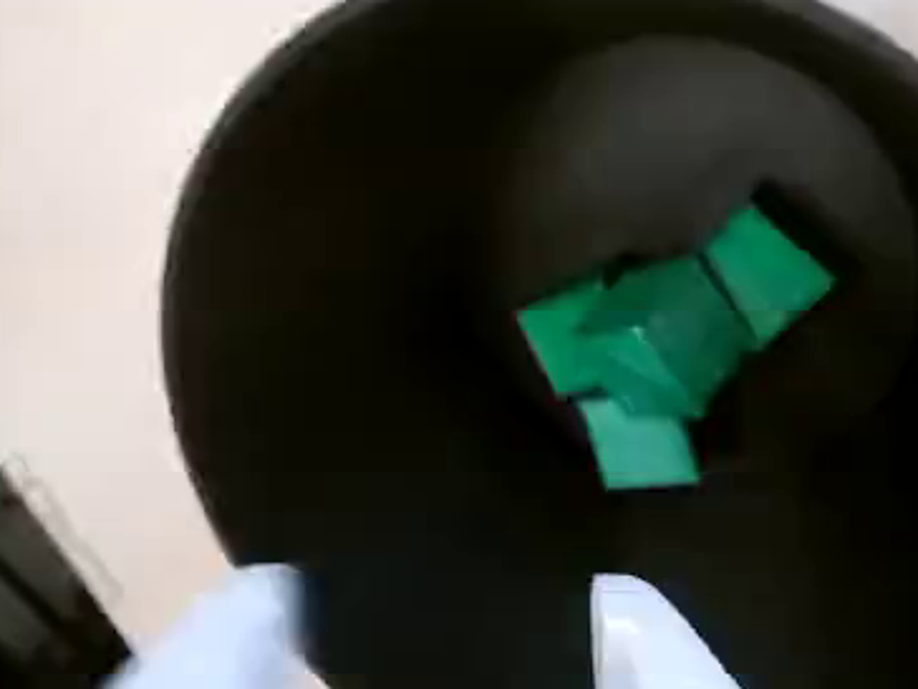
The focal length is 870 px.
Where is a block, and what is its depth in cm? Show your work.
Position in the image: (644, 450)
Edge pixels: (591, 445), (687, 438)
Span in pixels = √((687 - 591)² + (445 - 438)²) = 96 px
Real span ≈ 2.3 cm
Distance from the camera = focal length · real span / span in pixels = 870 · 2.3 / 96 = 20.8 cm
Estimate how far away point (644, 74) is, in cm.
21.3
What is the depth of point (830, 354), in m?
0.21
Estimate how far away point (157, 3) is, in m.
0.28
